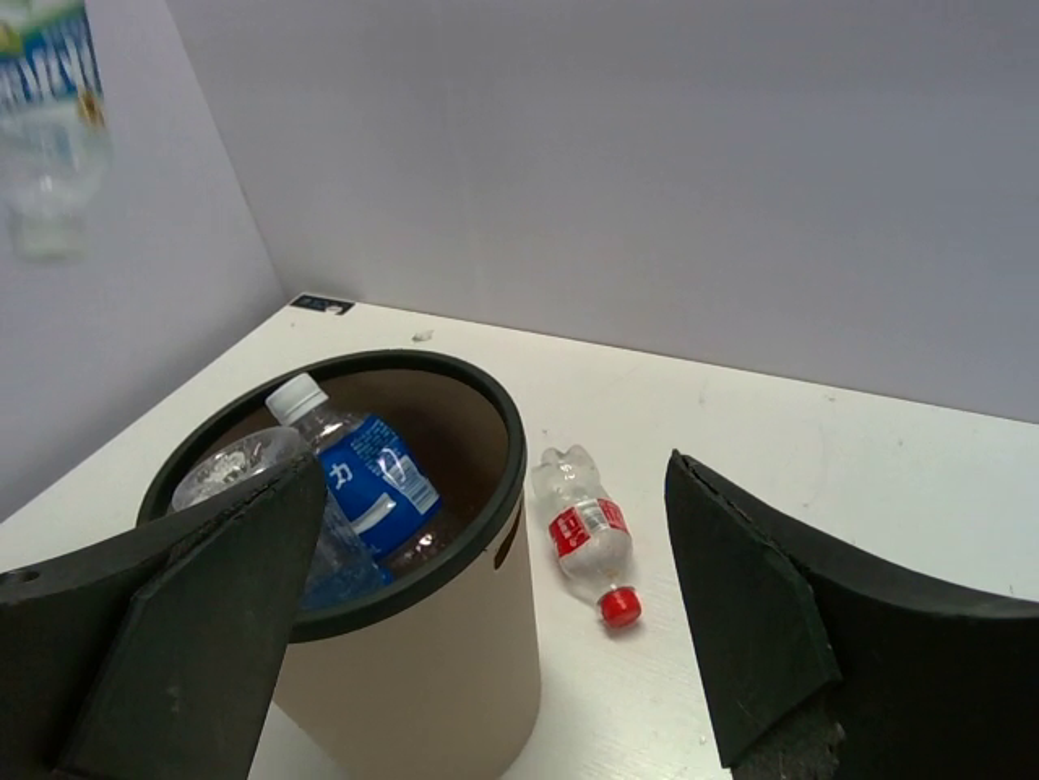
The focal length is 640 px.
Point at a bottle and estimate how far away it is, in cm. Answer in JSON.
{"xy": [590, 535], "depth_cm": 50.9}
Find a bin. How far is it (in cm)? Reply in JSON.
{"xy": [413, 681], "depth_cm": 30.3}
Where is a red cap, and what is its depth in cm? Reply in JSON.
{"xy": [619, 608], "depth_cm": 48.2}
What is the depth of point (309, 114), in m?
0.791
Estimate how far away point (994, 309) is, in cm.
57.0
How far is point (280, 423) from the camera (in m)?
0.380
